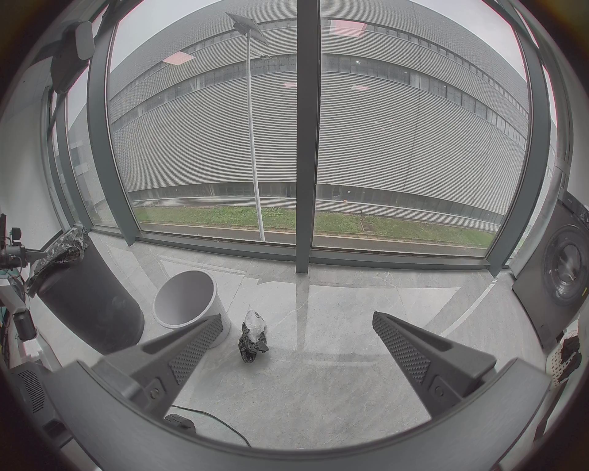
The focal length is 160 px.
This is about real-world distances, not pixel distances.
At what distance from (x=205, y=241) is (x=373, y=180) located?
1.03 metres

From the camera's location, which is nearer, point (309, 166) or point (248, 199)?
point (309, 166)

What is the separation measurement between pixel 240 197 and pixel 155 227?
86.6 cm

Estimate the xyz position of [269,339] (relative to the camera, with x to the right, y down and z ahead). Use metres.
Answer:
(-0.092, 0.389, 0.533)

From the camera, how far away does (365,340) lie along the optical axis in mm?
522

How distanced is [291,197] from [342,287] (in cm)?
50.1

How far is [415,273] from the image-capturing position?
2.597 feet

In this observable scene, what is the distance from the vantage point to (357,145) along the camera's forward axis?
59.1 cm

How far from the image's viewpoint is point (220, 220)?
35.37 inches

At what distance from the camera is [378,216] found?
762mm

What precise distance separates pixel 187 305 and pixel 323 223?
737 mm

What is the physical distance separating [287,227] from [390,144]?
640 millimetres

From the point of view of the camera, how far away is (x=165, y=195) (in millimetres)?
851

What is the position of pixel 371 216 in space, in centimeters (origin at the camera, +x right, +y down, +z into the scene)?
(40.1, -10.3, 77.2)

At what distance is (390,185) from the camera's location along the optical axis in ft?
2.17

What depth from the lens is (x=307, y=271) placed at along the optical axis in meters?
0.81

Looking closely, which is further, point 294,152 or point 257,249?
point 257,249

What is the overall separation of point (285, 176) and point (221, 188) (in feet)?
1.16

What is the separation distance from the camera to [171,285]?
463 mm

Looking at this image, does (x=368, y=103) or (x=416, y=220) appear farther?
(x=416, y=220)

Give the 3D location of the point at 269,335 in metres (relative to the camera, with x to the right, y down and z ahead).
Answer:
(-0.093, 0.380, 0.547)
